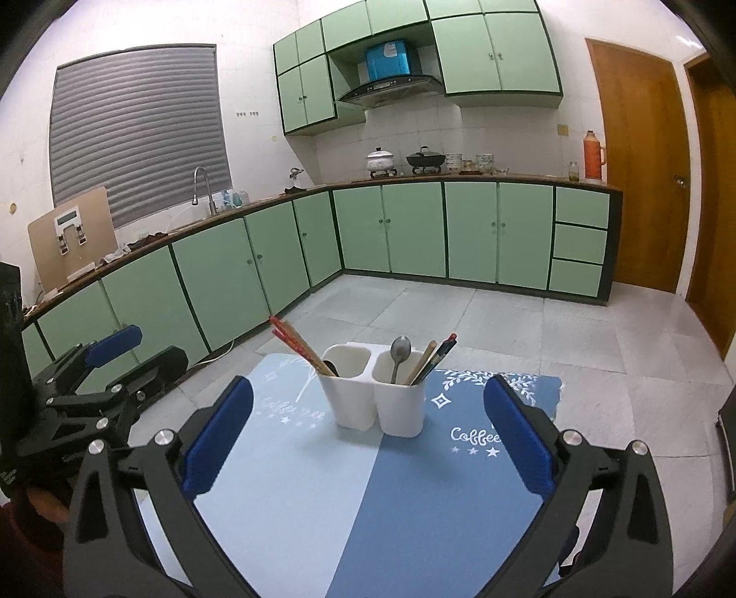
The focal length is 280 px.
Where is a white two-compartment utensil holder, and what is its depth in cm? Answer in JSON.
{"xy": [364, 393], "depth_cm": 36.4}
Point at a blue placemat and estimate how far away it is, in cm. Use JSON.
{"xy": [315, 507], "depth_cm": 29.7}
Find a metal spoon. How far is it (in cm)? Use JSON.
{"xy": [402, 345], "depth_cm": 39.2}
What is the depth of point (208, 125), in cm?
161.5
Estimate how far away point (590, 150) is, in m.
1.144
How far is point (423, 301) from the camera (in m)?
1.842
